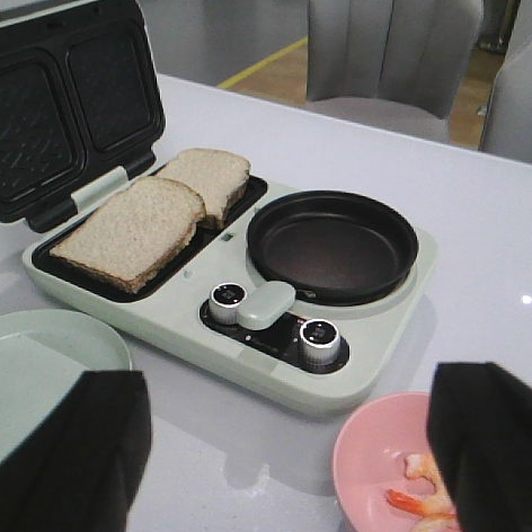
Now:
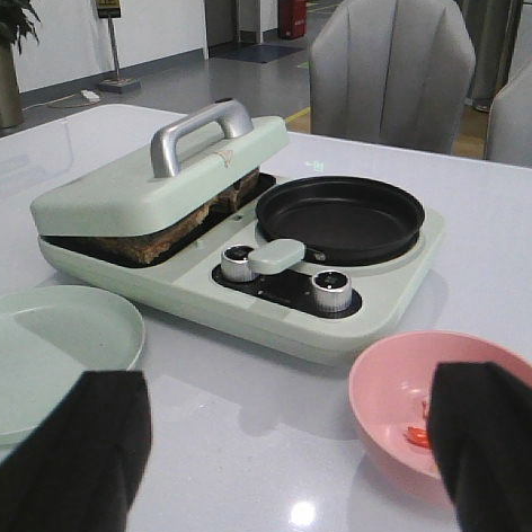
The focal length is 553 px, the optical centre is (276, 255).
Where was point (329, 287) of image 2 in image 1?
[317, 343]
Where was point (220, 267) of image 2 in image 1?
[208, 305]
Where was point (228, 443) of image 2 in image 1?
[212, 498]
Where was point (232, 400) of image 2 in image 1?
[218, 447]
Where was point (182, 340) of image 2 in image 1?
[169, 373]
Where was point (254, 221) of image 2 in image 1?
[244, 244]
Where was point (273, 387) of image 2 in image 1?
[258, 432]
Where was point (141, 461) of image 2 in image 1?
on the gripper
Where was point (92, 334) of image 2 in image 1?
[79, 364]
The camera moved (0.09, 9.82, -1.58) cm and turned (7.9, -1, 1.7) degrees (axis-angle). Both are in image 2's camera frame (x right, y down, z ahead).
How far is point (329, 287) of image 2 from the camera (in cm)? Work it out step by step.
Match in image 1: (317, 343)
Lens distortion: small
Without the rotation = (317, 343) rotated by (-7.9, 1, -1.7) degrees = (332, 422)
Parallax in y = 422 - 287 = 135 px
Pixels from centre = 422 - 255 = 167 px
Depth = (focal length * move down - pixels from centre * move ahead) / parallax = (553 * 9.82 - 167 * (-1.58)) / 135 = (5430.46 - (-263.86)) / 135 = 5694.32 / 135 = 42.2 cm
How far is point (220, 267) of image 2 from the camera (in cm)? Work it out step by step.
Match in image 1: (208, 305)
Lens distortion: small
Without the rotation = (208, 305) rotated by (-7.9, 1, -1.7) degrees = (219, 385)
Parallax in y = 385 - 267 = 118 px
Pixels from centre = 385 - 255 = 130 px
Depth = (focal length * move down - pixels from centre * move ahead) / parallax = (553 * 9.82 - 130 * (-1.58)) / 118 = (5430.46 - (-205.4)) / 118 = 5635.86 / 118 = 47.8 cm
